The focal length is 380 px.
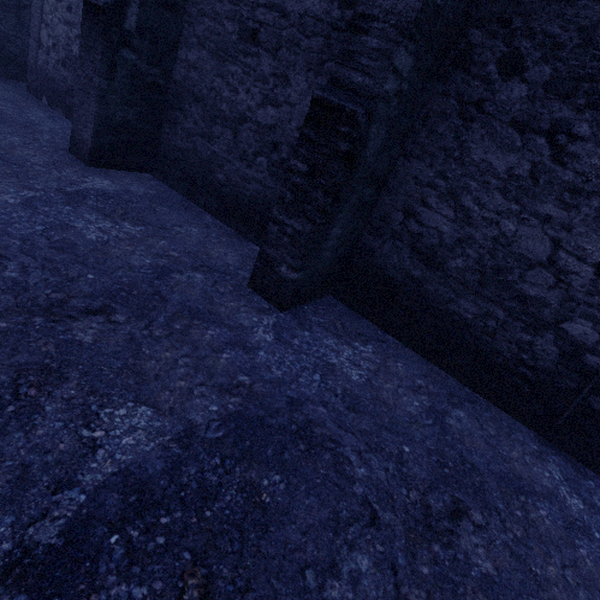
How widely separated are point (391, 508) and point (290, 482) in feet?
2.51

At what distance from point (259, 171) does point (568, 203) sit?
4.01 metres

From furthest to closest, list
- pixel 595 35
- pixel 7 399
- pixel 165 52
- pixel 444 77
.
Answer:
pixel 165 52 > pixel 444 77 > pixel 595 35 > pixel 7 399

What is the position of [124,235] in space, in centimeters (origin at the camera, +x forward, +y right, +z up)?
(474, -214, 79)

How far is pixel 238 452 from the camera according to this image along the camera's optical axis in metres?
2.65

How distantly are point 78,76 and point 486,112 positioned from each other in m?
5.89

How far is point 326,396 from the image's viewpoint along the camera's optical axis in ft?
11.6

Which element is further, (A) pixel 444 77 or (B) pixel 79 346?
(A) pixel 444 77

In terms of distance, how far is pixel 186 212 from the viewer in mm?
6232

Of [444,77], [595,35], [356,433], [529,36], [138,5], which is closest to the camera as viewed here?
[356,433]

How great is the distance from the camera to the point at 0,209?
4170 mm

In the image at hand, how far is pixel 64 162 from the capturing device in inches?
238

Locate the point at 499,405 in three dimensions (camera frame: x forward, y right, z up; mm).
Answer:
(4536, 2375, -1258)

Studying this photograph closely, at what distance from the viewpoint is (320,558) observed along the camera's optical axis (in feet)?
7.32

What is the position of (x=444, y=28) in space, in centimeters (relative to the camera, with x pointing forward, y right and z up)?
(381, 145, 273)

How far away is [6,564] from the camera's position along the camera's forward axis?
1.71 meters

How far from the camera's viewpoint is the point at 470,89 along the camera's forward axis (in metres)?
4.12

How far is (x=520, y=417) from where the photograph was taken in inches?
175

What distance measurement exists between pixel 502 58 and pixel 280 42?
2.89 metres

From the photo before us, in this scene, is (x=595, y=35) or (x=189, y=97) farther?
(x=189, y=97)

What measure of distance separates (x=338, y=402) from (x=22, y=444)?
2328mm

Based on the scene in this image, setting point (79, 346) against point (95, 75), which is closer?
point (79, 346)

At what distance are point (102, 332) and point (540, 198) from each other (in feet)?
14.4
